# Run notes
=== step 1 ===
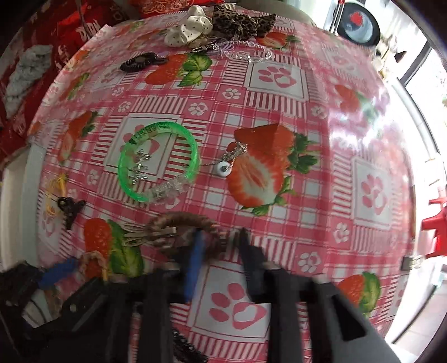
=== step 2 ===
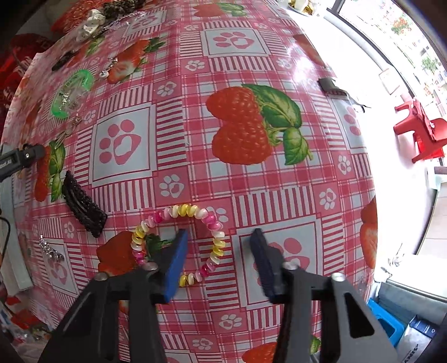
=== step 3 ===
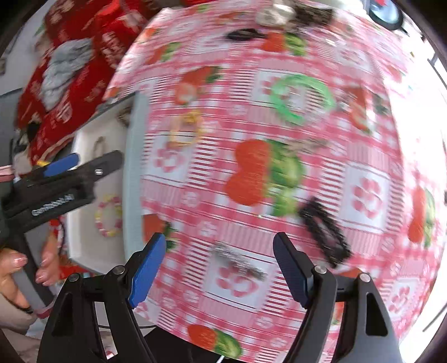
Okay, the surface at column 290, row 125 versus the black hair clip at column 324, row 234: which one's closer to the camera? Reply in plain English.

Looks like the black hair clip at column 324, row 234.

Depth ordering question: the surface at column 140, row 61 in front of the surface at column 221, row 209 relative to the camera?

No

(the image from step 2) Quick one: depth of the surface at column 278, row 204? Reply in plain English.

5 inches, roughly.

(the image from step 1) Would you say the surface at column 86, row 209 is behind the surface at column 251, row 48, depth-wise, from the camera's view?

No

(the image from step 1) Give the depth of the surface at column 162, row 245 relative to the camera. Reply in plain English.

5 inches or so.

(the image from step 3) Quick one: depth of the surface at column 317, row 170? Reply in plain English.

I'd say 7 inches.

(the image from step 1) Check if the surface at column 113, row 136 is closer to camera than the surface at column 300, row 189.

No

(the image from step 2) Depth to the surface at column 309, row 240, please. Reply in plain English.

Looks like 5 inches.

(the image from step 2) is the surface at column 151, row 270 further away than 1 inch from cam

Yes

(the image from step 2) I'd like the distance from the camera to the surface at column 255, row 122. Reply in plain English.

I'd estimate 5 inches.

